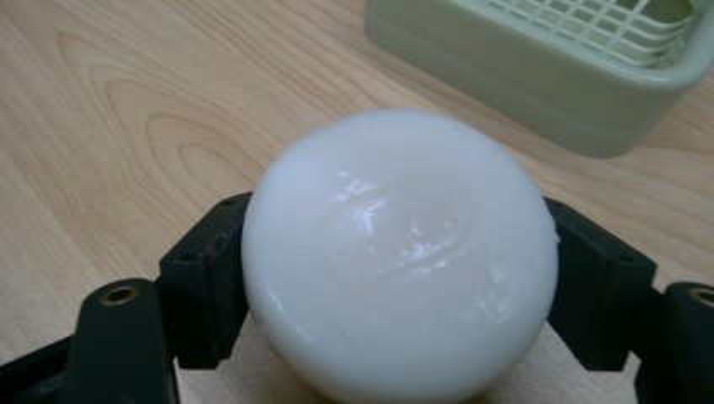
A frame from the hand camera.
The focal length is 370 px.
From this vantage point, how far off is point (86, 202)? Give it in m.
Approximately 0.125 metres.
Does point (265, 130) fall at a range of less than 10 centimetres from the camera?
nope
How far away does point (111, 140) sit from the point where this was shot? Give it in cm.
13.8 centimetres, roughly.
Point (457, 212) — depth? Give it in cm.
About 6.9 centimetres.
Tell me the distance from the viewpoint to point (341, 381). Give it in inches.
It's about 2.3 inches away.
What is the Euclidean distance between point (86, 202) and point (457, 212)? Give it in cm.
About 12.5 centimetres, straight-line.
